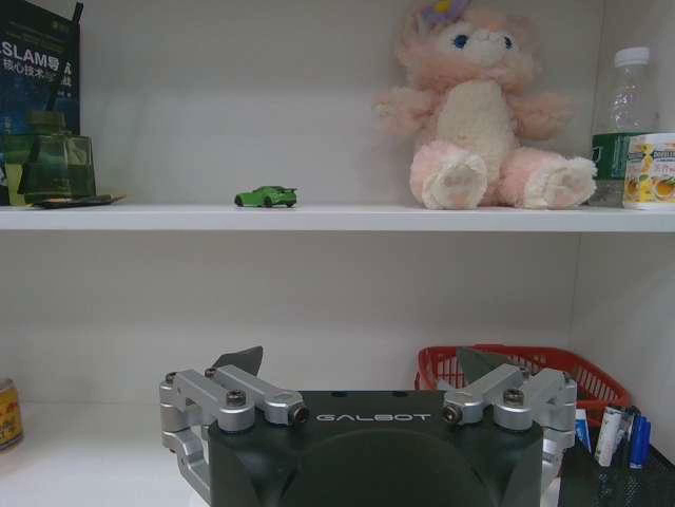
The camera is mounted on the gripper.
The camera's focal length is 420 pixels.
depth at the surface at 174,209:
17.6 inches
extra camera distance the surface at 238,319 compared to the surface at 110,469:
5.1 inches
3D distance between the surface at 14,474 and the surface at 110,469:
4.8 inches
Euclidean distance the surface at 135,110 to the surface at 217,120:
5.0 inches
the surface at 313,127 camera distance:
24.5 inches
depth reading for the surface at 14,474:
21.4 inches
